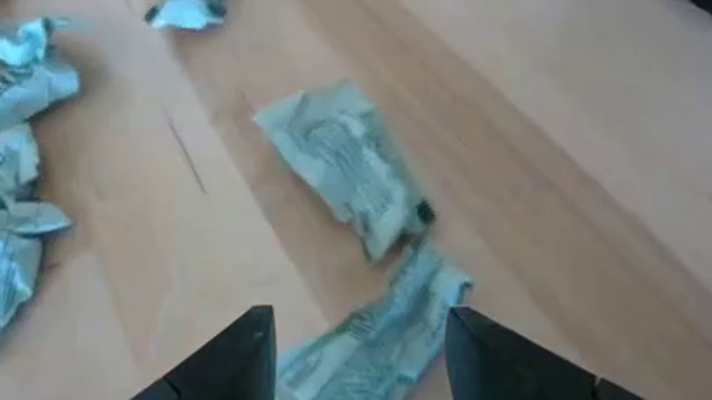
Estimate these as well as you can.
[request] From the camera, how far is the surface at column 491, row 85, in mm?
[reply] 166 mm
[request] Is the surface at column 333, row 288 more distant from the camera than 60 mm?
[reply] yes
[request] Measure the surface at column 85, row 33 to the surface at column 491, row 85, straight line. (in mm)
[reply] 140 mm
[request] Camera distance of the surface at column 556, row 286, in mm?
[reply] 133 mm
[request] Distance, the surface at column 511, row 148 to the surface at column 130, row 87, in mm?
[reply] 119 mm
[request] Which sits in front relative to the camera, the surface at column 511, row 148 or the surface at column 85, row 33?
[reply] the surface at column 511, row 148
